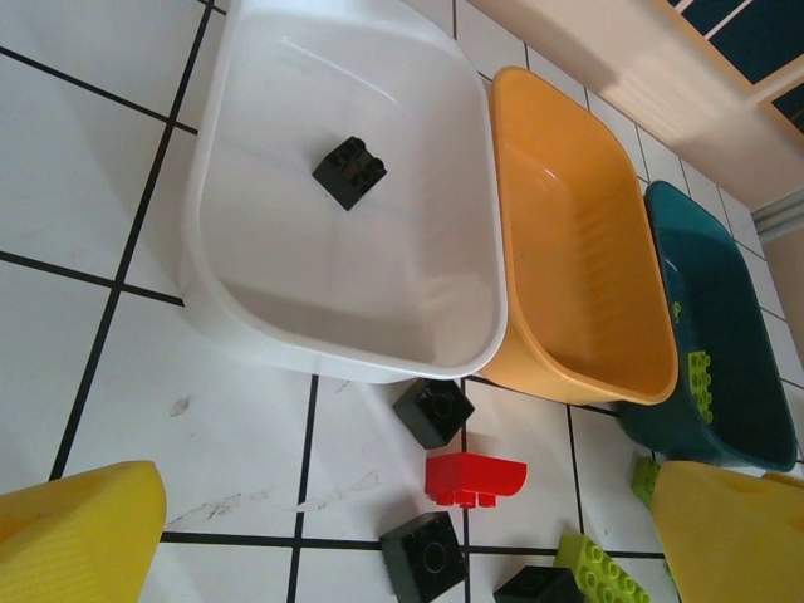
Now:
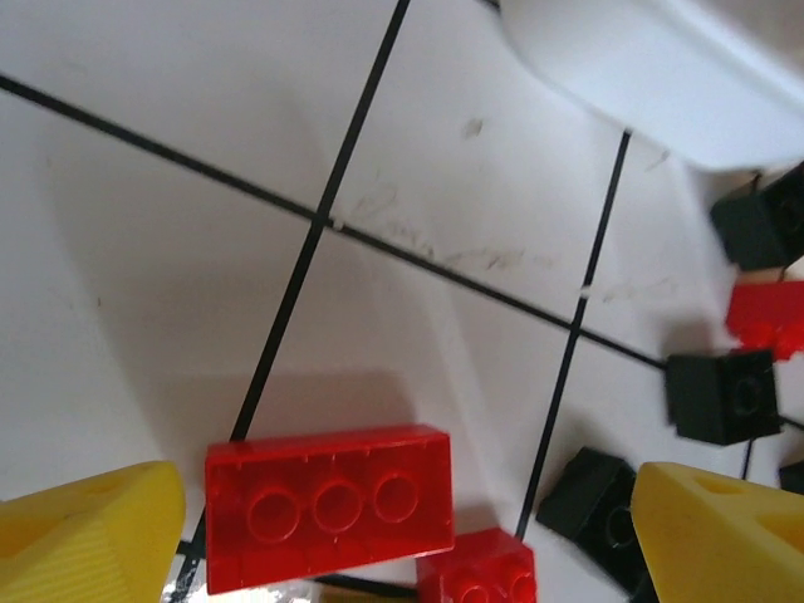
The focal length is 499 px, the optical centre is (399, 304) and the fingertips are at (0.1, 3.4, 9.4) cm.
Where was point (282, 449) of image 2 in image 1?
out of view
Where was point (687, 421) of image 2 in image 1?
[401, 590]
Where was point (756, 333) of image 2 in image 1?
[445, 496]
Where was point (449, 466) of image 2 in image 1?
out of view
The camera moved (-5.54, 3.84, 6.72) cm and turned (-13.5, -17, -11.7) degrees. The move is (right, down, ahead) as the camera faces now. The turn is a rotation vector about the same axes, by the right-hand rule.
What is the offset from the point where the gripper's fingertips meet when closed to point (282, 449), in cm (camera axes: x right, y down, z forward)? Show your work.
In image 1: out of view, so can't triangulate
Estimated depth: about 12.6 cm
Right of the camera = (x - centre x) * depth / focal length = (282 - 399) * 12.6 / 499 = -3.0 cm
Down from the camera = (y - centre y) * depth / focal length = (449 - 304) * 12.6 / 499 = 3.7 cm
From the fingertips = (right, down, depth) - fingertips = (-3.0, 3.7, 12.6) - (0.1, 3.4, 9.4) = (-3.1, 0.3, 3.2) cm
Would the fingertips close on that exact spot? no
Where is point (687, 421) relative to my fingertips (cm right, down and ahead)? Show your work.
In image 1: (401, 590)
Lens distortion: small
Without the rotation = (401, 590) rotated by (13.5, 17, 11.7) degrees = (502, 465)
Parallax in x = 502 - 687 = -185 px
Pixels from centre = 502 - 399 = 103 px
Depth = (focal length * move right - pixels from centre * move ahead) / parallax = (499 * (-5.54) - 103 * 6.72) / (-185) = (-2764.46 - 692.16) / (-185) = -3456.62 / (-185) = 18.7 cm
Right of the camera: about 11.0 cm
Down from the camera: about 4.4 cm
From the fingertips = (right, down, depth) - fingertips = (11.0, 4.4, 18.7) - (0.1, 3.4, 9.4) = (10.9, 1.0, 9.3) cm
Would the fingertips close on that exact spot? no
